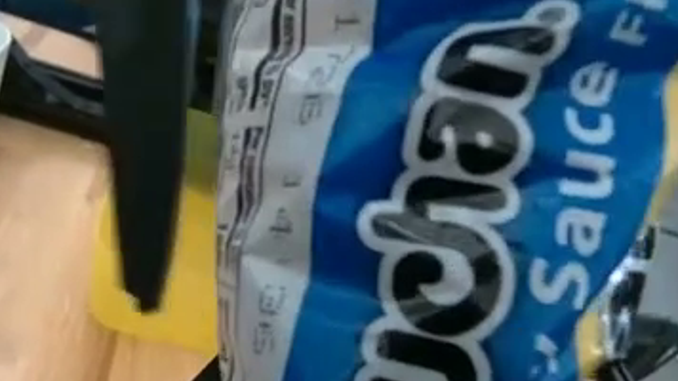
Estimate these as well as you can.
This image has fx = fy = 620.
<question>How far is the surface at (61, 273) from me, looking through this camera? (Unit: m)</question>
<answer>Roughly 0.373 m from the viewpoint.</answer>
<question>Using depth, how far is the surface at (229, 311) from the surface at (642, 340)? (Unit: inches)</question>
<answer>Best guess: 22.9 in.</answer>
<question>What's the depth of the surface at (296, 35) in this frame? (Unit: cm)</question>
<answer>Looks like 6.4 cm.</answer>
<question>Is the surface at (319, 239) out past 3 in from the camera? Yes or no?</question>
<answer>no</answer>
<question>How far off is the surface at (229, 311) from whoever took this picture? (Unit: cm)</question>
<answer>Looks like 6.5 cm.</answer>
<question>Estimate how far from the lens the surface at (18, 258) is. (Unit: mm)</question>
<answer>Its depth is about 367 mm.</answer>
